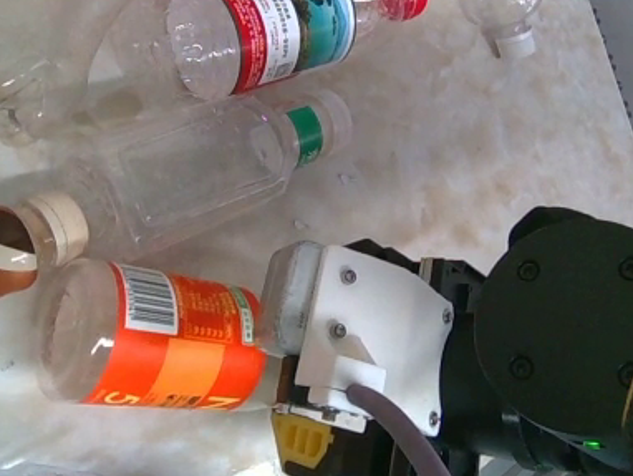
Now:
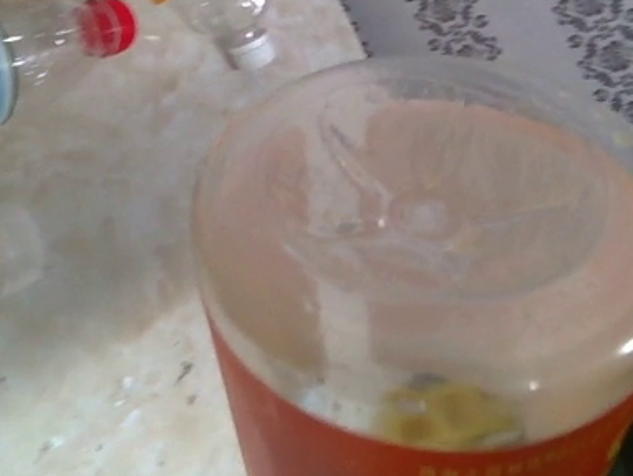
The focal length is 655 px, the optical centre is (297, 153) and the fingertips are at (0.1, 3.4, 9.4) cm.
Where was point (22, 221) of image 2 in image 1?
[342, 107]
